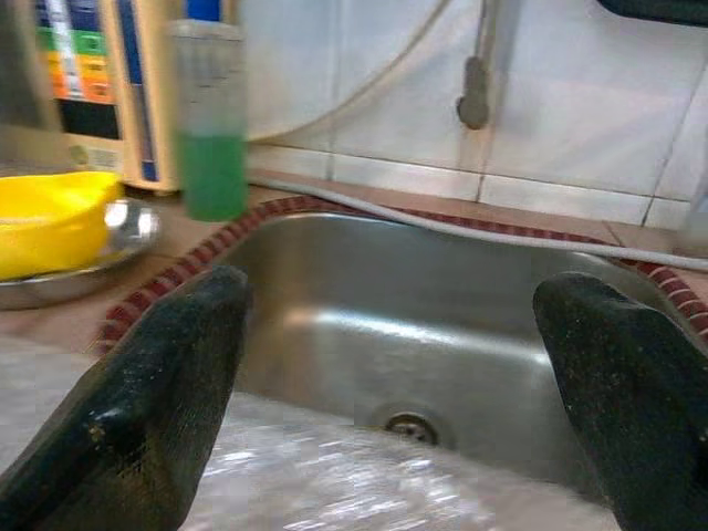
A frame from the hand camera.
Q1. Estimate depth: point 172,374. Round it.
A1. Approximately 6cm

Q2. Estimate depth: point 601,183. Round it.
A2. Approximately 51cm

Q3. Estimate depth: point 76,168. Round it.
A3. Approximately 45cm

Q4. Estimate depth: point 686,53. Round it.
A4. Approximately 45cm

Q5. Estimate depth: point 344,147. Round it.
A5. Approximately 56cm

